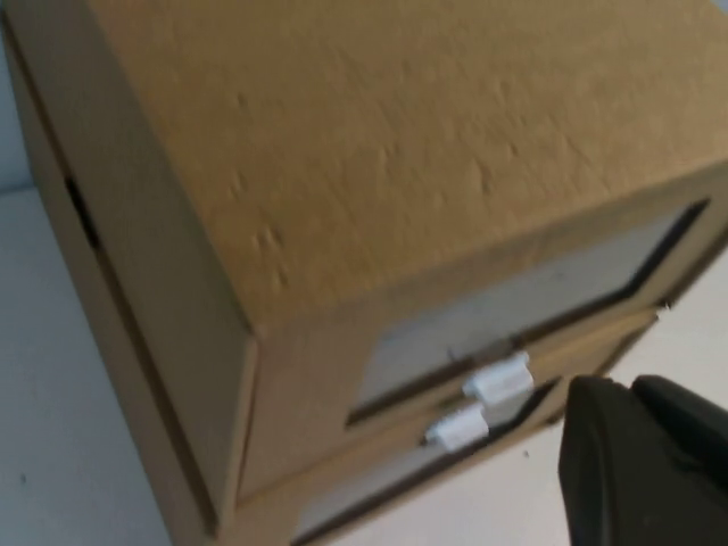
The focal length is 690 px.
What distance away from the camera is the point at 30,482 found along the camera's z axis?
0.415 meters

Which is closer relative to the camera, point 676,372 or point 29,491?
point 29,491

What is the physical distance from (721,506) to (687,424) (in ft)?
0.066

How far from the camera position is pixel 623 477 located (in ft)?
0.275

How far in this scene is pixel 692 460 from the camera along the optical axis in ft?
0.296

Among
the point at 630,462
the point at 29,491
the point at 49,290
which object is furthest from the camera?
the point at 49,290

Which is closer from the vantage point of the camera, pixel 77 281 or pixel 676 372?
pixel 77 281

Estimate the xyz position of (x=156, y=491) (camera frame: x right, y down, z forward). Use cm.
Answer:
(-11.6, 12.2, 40.4)

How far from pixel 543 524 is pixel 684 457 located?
0.409 m

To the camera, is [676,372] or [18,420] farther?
[676,372]

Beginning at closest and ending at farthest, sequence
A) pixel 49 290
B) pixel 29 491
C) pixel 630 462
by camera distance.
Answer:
pixel 630 462
pixel 29 491
pixel 49 290

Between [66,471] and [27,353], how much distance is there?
88 millimetres

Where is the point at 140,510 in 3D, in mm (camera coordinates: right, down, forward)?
(-130, 138, 420)

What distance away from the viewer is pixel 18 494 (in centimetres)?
41.1

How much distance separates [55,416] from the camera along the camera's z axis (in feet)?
1.447

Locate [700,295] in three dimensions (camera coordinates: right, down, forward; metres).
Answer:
(0.309, 0.012, 0.626)

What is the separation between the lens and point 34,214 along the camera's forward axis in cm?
52.6

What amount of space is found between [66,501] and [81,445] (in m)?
0.035

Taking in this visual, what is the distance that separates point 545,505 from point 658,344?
0.192 metres

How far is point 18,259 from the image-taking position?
0.500 metres

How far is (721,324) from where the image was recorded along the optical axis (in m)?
0.610

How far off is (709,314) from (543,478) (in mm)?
248

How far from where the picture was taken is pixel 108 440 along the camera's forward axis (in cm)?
43.9
